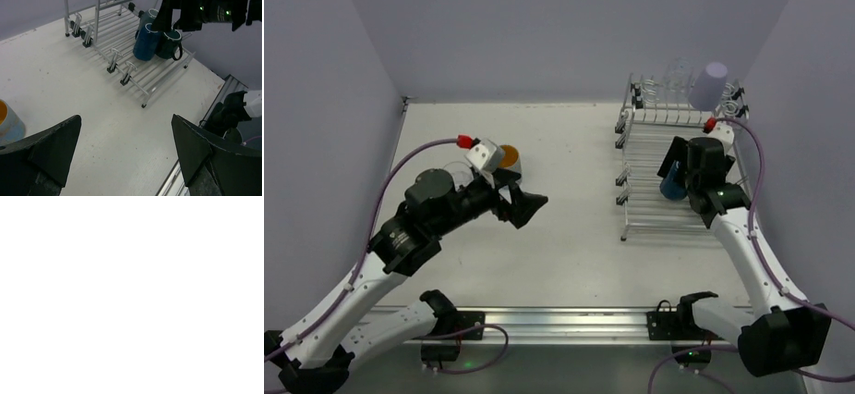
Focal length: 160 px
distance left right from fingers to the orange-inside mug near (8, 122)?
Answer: 252 mm to the left
